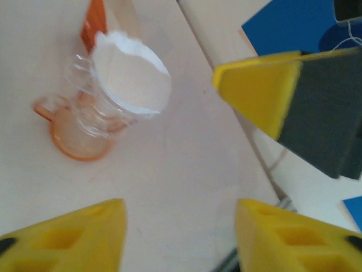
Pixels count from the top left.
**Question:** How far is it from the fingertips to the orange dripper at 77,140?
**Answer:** 309 mm.

